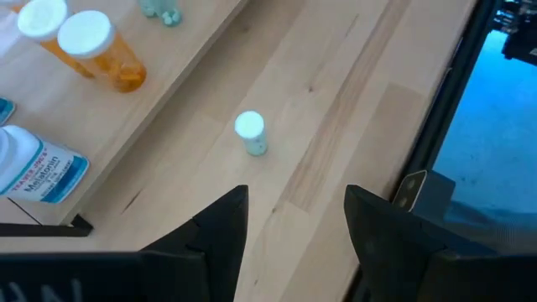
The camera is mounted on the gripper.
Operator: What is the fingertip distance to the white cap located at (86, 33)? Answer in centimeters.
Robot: 23.0
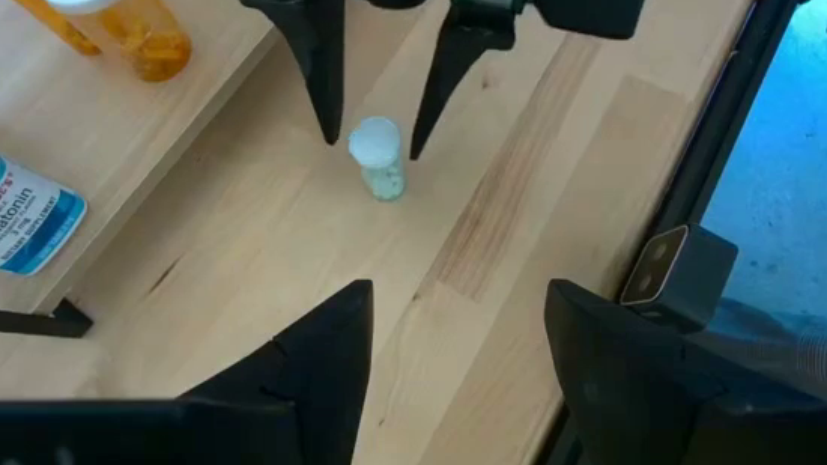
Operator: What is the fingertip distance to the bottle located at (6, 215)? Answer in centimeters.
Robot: 21.9
